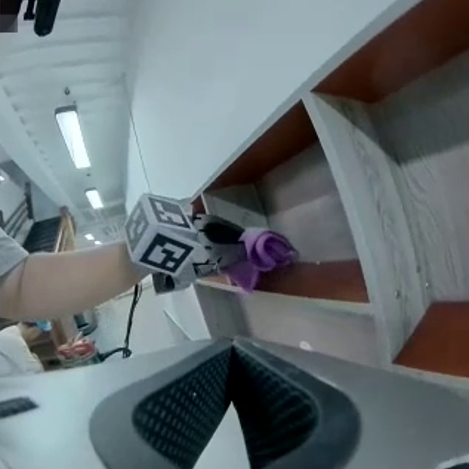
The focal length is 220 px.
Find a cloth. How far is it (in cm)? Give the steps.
Position in the image: (271, 250)
Edges: (229, 275), (281, 236)
Size in pixels = √((281 - 229)² + (275 - 236)²) = 65 px
Real size ≈ 11.0 cm
Depth = focal length · real size / size in pixels = 220 · 11.0 / 65 = 37.2 cm
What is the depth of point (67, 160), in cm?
247.3
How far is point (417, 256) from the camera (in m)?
0.22
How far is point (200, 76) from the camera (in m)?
0.60
